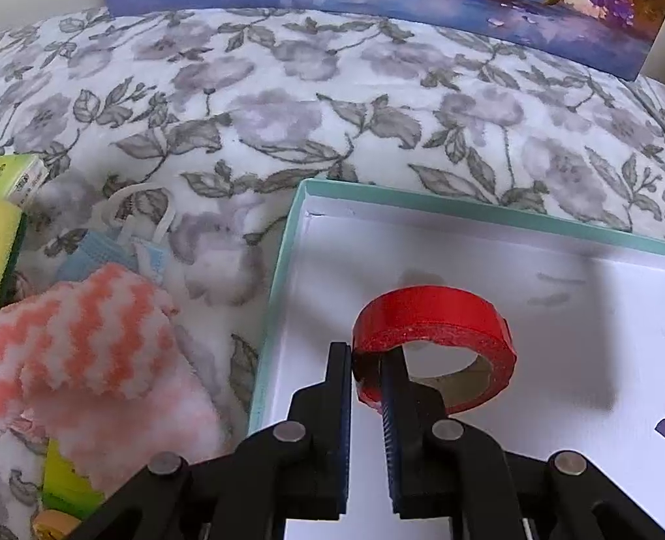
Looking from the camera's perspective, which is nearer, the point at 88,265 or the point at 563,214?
the point at 88,265

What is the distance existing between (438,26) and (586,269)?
10.45 inches

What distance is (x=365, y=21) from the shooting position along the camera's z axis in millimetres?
318

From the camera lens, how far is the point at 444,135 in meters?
0.257

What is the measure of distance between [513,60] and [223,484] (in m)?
0.386

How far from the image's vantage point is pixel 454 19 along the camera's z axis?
0.315m

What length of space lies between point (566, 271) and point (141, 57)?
37.6 cm

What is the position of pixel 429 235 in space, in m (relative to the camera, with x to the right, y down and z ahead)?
(0.055, -0.019, 0.221)

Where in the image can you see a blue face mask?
(114,254)

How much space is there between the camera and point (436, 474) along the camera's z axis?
0.073m

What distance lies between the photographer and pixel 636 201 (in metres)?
0.248

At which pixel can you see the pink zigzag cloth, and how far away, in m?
(55,364), 0.114 m

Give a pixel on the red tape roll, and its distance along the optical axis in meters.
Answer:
(434, 325), 0.110 meters

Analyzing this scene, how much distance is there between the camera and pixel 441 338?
11.2cm

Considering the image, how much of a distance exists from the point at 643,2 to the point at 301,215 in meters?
0.406

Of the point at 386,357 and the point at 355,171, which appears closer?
the point at 386,357

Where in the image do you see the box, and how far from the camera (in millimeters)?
(290, 260), 203 millimeters

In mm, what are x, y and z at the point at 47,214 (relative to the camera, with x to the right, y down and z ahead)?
(-194, -35, 220)

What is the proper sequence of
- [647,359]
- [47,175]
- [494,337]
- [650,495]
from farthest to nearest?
[47,175] → [647,359] → [650,495] → [494,337]

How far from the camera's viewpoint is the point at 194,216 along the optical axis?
225 millimetres

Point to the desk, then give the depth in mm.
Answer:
(297, 90), 272 mm

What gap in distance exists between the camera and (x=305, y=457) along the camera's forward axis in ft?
0.257
